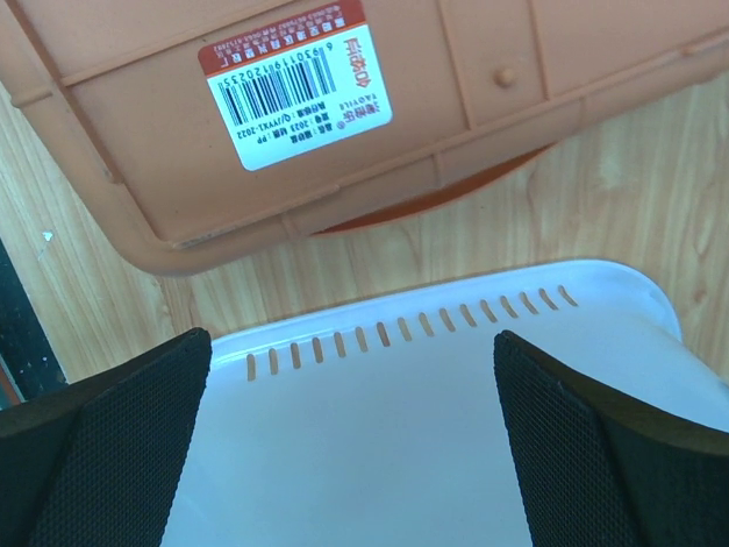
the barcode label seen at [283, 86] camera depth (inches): 4.6
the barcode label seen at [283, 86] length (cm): 2.6
